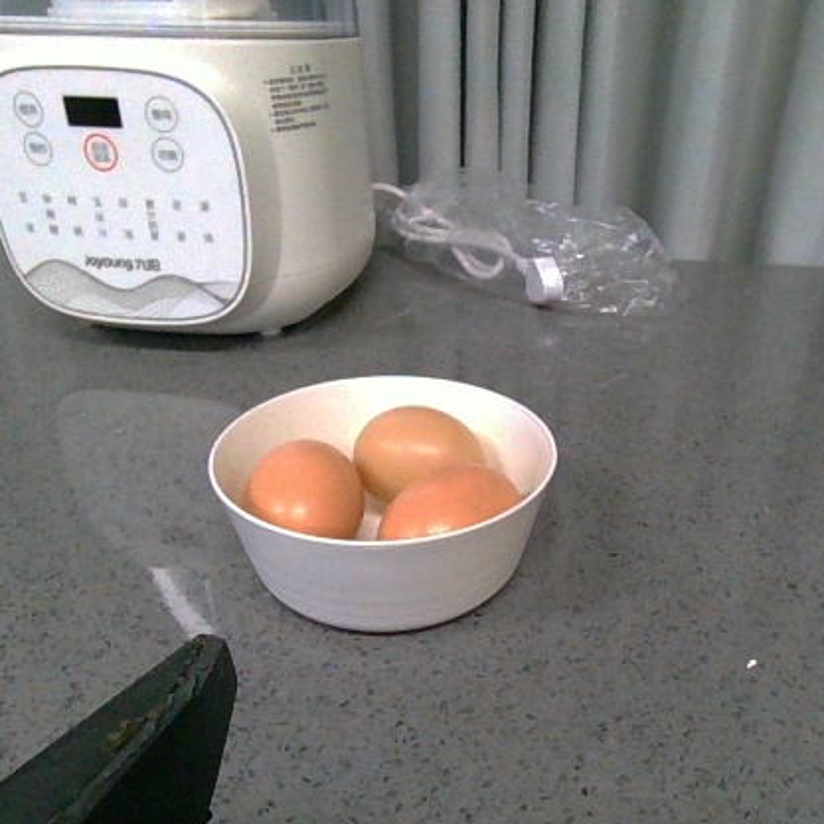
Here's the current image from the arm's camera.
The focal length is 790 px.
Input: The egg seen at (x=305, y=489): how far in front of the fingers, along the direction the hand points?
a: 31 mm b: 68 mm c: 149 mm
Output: c
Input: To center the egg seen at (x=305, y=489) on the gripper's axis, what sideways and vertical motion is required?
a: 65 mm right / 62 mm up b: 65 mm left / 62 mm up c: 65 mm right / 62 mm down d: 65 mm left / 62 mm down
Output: d
